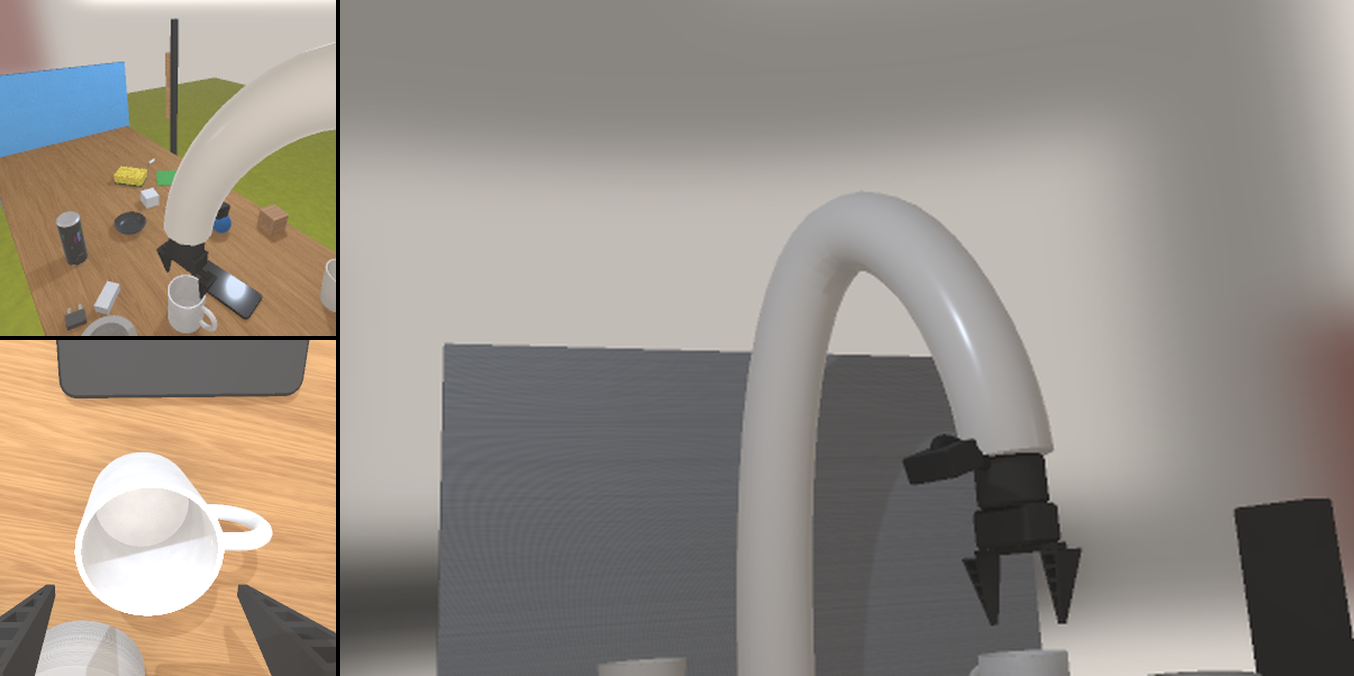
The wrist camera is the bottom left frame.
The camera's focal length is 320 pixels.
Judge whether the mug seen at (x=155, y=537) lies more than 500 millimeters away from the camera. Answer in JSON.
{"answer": false}
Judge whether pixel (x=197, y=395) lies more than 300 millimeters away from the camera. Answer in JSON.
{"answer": false}
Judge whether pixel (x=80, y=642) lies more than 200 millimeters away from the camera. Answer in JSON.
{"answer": true}
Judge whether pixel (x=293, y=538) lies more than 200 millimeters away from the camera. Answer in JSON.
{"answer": true}
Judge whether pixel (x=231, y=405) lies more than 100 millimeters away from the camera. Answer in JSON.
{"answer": true}
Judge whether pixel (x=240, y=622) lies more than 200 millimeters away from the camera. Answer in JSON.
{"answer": true}
